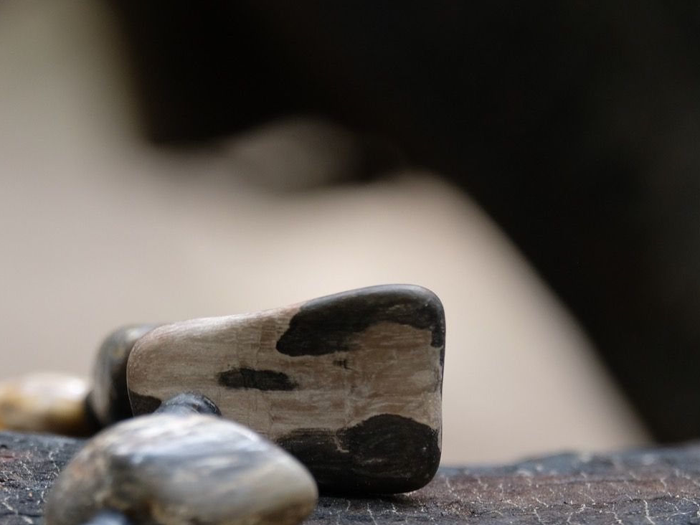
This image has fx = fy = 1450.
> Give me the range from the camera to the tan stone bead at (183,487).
About 10.7 cm.
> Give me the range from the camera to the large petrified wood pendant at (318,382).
About 12.8 cm.
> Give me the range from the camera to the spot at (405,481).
About 13.2 cm.
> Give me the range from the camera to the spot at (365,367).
About 12.7 cm.
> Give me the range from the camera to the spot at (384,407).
About 12.8 cm.
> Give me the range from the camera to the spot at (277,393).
About 12.9 cm.
